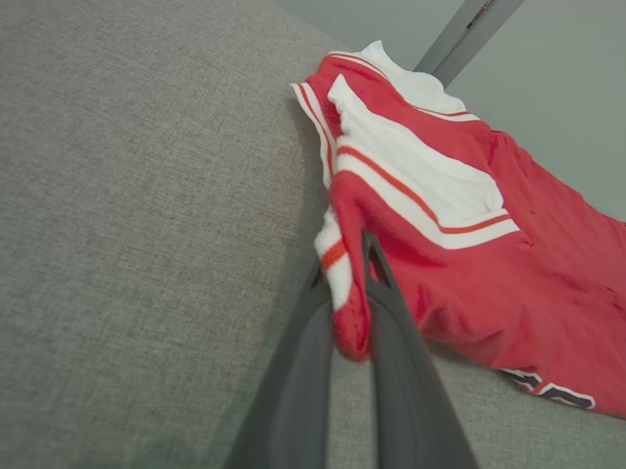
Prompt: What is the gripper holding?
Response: Red and white fabric

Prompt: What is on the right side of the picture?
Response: It is a red garment with white trim.

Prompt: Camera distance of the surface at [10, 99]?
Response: Seen from the camera, the surface at [10, 99] lies at a depth of 5.0 inches.

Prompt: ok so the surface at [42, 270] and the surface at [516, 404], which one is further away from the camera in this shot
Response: Of the surface at [42, 270] and the surface at [516, 404], the one with the larger depth is the surface at [516, 404].

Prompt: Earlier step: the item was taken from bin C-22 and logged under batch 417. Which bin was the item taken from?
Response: Bin C-22

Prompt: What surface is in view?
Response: A grey fabric-like surface

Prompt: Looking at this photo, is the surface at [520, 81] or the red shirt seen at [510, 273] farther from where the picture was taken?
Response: In terms of distance to the camera, between the surface at [520, 81] and the red shirt seen at [510, 273] the larger belongs to the surface at [520, 81].

